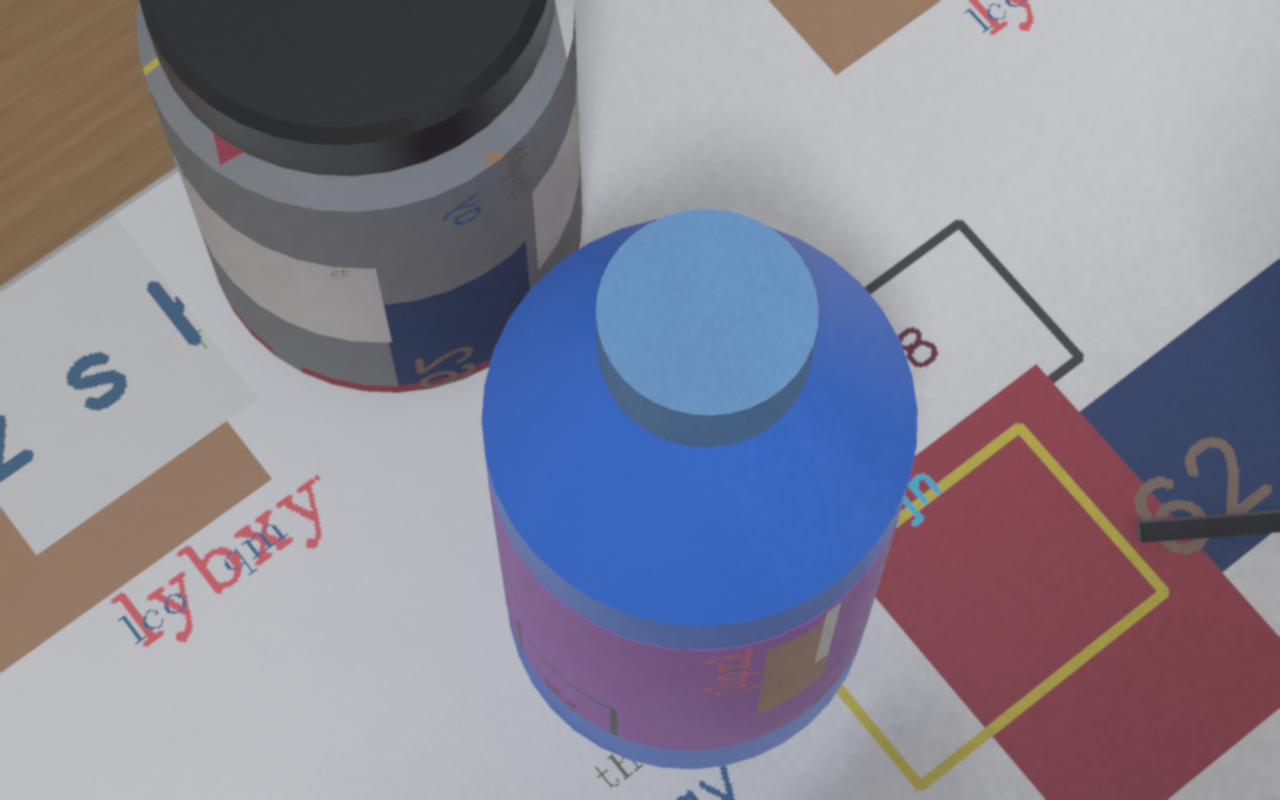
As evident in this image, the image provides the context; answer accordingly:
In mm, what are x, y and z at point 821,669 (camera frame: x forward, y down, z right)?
(453, 44, 30)

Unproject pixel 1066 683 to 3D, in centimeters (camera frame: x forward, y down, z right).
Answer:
(49.4, 5.1, 7.6)

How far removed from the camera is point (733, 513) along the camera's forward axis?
1.277 ft

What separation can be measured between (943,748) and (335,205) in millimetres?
149

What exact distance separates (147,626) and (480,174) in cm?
11.8

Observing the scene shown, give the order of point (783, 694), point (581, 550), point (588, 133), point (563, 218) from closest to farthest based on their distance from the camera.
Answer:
point (581, 550) → point (783, 694) → point (563, 218) → point (588, 133)

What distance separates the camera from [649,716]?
454 mm

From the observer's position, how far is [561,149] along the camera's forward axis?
0.460 m

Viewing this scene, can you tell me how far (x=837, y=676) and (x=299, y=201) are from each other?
0.125 metres

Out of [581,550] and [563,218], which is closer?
[581,550]

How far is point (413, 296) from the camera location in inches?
18.29

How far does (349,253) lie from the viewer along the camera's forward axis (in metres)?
0.446

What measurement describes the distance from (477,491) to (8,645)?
0.088 m

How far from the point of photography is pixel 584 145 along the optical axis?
53.0 centimetres

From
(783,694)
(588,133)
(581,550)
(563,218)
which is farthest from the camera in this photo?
(588,133)

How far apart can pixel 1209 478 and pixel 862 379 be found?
0.429 feet

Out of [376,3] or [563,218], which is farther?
[563,218]

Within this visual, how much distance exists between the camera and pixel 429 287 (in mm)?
463

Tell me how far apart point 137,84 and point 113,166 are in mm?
42

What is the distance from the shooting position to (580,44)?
0.537 metres

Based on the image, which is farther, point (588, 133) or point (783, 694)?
point (588, 133)

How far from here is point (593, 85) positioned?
0.534 m

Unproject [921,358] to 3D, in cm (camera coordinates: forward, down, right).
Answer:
(51.5, -0.8, 5.2)
